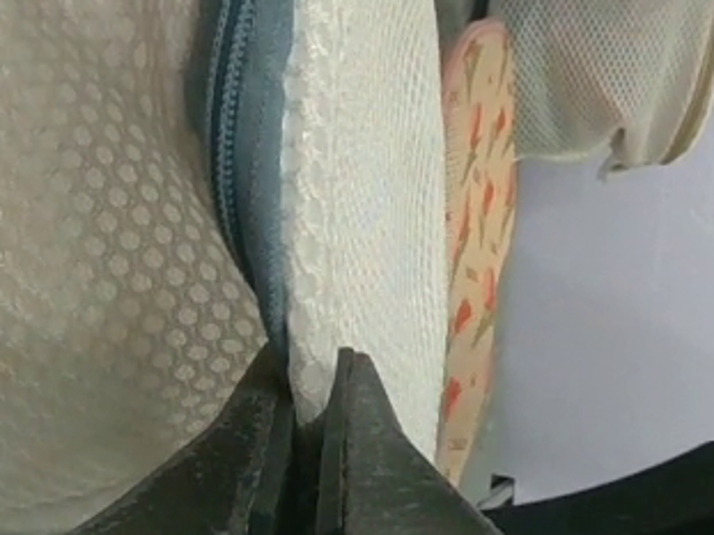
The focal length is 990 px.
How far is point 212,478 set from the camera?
91 millimetres

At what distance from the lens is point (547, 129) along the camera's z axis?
0.662 metres

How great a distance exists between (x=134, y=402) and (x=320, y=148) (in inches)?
1.96

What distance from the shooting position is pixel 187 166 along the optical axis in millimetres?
135

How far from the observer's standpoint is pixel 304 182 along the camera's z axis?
5.04 inches

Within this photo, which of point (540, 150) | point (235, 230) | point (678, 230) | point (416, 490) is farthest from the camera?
point (678, 230)

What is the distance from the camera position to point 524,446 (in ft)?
2.824

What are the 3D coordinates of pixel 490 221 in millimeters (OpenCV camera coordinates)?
(78, -27, 576)

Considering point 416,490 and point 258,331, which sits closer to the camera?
point 416,490

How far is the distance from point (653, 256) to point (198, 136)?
2.414 ft

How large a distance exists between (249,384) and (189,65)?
1.69 inches

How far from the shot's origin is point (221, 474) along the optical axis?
9.3 cm

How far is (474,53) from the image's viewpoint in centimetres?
51.3

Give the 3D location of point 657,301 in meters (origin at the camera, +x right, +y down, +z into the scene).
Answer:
(0.248, 0.028, 0.815)

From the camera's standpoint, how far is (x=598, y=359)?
83.5 cm

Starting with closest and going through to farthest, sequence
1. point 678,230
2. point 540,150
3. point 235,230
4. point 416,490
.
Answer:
point 416,490 < point 235,230 < point 540,150 < point 678,230

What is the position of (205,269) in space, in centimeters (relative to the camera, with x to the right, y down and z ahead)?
(-2.1, 0.0, 14.0)

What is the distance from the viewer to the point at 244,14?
0.414ft

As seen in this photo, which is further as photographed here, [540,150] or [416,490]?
[540,150]

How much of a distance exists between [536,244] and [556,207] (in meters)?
0.036
